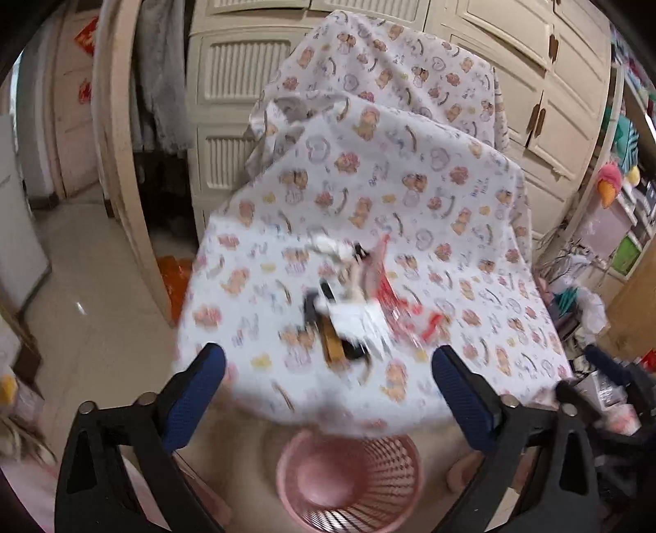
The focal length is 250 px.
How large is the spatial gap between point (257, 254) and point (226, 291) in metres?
0.08

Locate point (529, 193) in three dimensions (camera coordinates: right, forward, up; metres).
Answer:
(0.695, 0.620, 0.274)

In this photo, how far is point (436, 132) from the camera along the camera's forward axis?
0.908ft

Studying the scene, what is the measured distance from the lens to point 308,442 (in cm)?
40.6

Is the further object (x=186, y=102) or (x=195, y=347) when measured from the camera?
(x=186, y=102)

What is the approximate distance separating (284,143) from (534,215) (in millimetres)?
897

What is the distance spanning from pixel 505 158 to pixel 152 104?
28.75 inches

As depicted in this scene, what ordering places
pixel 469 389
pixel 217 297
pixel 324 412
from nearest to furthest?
pixel 469 389
pixel 324 412
pixel 217 297

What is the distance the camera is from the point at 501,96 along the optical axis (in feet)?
1.22

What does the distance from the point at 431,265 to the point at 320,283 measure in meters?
0.19

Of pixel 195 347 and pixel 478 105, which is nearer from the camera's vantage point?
pixel 195 347

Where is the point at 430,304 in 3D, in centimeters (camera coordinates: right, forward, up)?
(14.0, 31.7, -4.1)

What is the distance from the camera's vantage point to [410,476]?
323 millimetres

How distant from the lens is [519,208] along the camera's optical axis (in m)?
0.34

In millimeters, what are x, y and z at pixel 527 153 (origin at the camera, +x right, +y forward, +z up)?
(627, 533, 375)

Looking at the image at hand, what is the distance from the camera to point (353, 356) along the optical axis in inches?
9.48

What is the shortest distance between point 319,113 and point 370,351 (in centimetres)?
28.2

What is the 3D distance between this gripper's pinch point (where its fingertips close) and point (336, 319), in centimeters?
9.9

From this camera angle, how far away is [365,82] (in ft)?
1.23

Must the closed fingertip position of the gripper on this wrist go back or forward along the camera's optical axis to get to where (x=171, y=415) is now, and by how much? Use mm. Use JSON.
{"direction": "back", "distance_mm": 72}

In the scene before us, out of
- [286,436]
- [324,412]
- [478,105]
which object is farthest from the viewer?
[286,436]

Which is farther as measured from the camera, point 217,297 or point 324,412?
point 217,297

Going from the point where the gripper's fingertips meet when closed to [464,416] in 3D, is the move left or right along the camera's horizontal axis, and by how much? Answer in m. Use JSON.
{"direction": "right", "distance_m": 0.050}

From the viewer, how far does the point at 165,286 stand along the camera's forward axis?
2.064 ft

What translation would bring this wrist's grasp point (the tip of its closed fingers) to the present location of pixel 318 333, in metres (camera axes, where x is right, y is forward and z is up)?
(-0.008, 0.127, -0.028)

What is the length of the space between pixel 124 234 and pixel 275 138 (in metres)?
1.10

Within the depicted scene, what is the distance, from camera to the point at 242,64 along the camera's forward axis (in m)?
0.39
